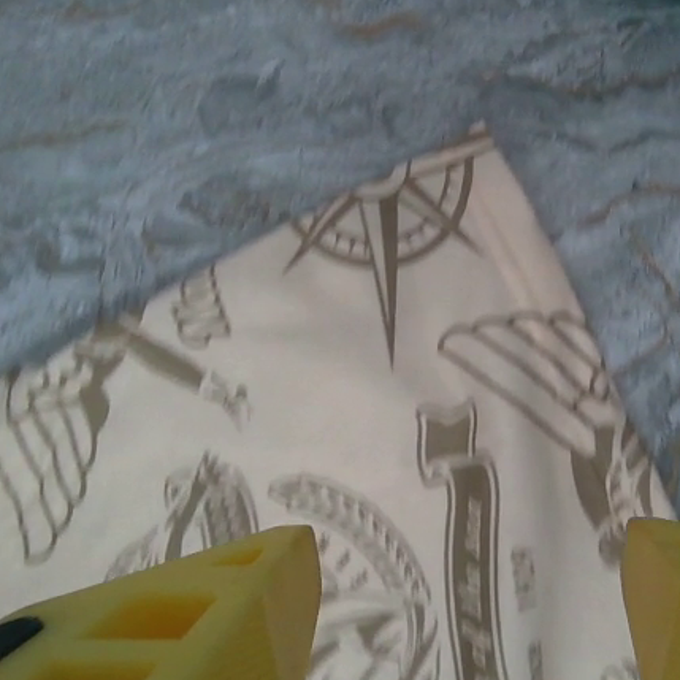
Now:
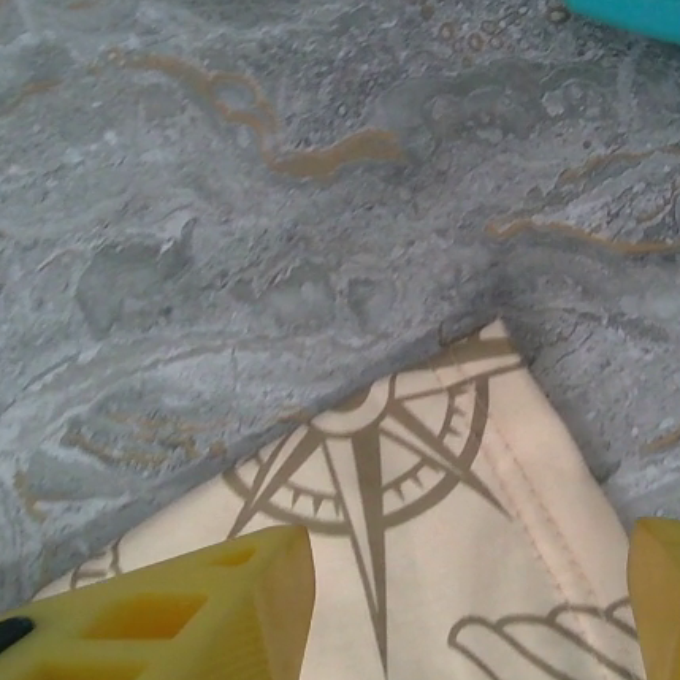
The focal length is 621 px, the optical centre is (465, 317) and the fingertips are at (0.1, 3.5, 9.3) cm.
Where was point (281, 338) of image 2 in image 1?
[334, 142]
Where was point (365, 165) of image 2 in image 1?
[398, 32]
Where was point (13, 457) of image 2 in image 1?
[142, 217]
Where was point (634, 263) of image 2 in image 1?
[575, 101]
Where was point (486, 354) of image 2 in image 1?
[472, 140]
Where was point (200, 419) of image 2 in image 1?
[274, 195]
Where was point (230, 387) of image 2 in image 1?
[297, 174]
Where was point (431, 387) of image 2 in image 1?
[435, 164]
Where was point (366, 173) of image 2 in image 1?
[399, 37]
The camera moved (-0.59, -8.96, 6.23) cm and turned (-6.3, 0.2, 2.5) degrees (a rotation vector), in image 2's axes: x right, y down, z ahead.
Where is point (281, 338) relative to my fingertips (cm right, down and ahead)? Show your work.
Match in image 1: (334, 142)
Lens distortion: small
With the camera's turn undone = (334, 142) rotated by (6.3, -0.2, -2.5) degrees = (317, 72)
Disparity in y = 72 - 338 = -266 px
Pixels from centre = 72 - 317 = -245 px
Depth = (focal length · move down - pixels from centre · move ahead) / disparity = (621 · (-8.96) - (-245) · 6.23) / (-266) = (-5564.16 - (-1526.35)) / (-266) = -4037.81 / (-266) = 15.2 cm
Right of the camera = (x - centre x) · depth / focal length = (281 - 465) · 15.2 / 621 = -4.5 cm
Down from the camera = (y - centre y) · depth / focal length = (338 - 317) · 15.2 / 621 = 0.5 cm
Offset = (right, down, depth) - fingertips = (-4.5, 0.5, 15.2) - (0.1, 3.5, 9.3) = (-4.6, -3.0, 5.9) cm
Between the fingers? no
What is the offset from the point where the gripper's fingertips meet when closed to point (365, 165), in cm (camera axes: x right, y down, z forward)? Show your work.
Match in image 1: (398, 32)
Lens distortion: small
With the camera's turn undone = (398, 32) rotated by (6.3, -0.2, -2.5) degrees = (377, -52)
Disparity in y = -52 - 165 = -217 px
Pixels from centre = -52 - 317 = -369 px
Depth = (focal length · move down - pixels from centre · move ahead) / disparity = (621 · (-8.96) - (-369) · 6.23) / (-217) = (-5564.16 - (-2298.87)) / (-217) = -3265.29 / (-217) = 15.0 cm
Right of the camera = (x - centre x) · depth / focal length = (365 - 465) · 15.0 / 621 = -2.4 cm
Down from the camera = (y - centre y) · depth / focal length = (165 - 317) · 15.0 / 621 = -3.7 cm
Offset = (right, down, depth) - fingertips = (-2.4, -3.7, 15.0) - (0.1, 3.5, 9.3) = (-2.5, -7.2, 5.7) cm
Between the fingers? no
